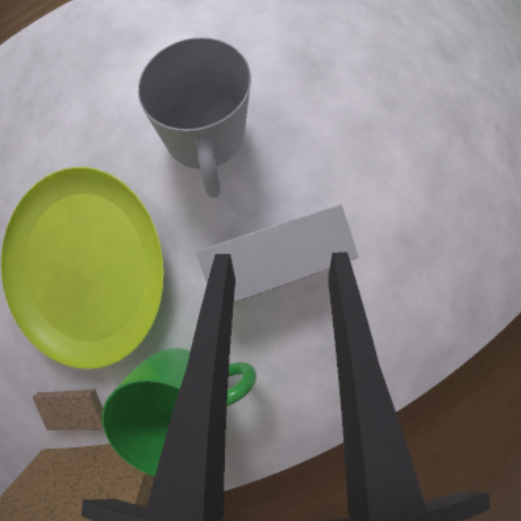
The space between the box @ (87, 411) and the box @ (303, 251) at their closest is 6 inches.
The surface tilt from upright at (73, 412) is 90°.
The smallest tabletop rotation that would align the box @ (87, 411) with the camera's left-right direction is 12°.
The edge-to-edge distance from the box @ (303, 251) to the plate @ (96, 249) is 1 inch.
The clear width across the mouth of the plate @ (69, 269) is 6 inches.
